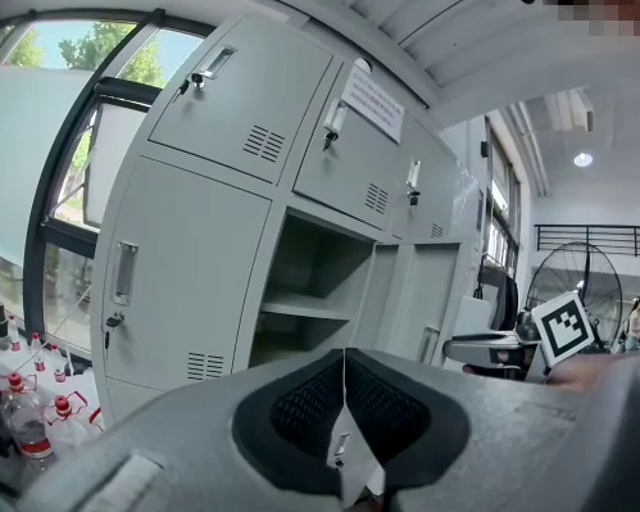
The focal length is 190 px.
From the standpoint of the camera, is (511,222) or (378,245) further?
(511,222)

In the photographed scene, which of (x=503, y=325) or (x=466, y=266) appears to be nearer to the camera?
(x=466, y=266)

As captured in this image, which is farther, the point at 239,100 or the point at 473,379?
the point at 239,100

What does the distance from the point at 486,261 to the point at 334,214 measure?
87.71 inches

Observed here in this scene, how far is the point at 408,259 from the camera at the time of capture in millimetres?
390

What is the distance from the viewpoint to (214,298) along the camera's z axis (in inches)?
13.25

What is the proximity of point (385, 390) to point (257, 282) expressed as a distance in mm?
333

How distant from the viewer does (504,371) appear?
167 millimetres

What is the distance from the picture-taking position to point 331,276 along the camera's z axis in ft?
2.253

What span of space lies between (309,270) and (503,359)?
73.3 centimetres

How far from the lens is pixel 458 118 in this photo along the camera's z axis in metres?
1.114

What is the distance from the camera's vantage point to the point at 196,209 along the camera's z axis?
1.035 feet

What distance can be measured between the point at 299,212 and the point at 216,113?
26.1cm

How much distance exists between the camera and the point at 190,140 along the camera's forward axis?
0.976 feet

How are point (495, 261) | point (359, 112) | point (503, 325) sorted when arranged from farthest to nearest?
point (495, 261) > point (503, 325) > point (359, 112)

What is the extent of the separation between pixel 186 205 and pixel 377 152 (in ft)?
1.494

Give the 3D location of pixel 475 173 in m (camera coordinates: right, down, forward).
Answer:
(1.647, -0.903, 1.596)

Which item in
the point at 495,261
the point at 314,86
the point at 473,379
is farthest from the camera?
the point at 495,261

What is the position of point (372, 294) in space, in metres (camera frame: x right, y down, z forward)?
(0.131, 0.098, 0.470)

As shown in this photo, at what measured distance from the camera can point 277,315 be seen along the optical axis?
77.5 cm

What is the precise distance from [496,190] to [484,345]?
416.7 cm

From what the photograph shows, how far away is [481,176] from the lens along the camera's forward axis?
5.504 feet

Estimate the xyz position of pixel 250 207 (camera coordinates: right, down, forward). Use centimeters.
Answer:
(-13.1, -9.1, 35.4)
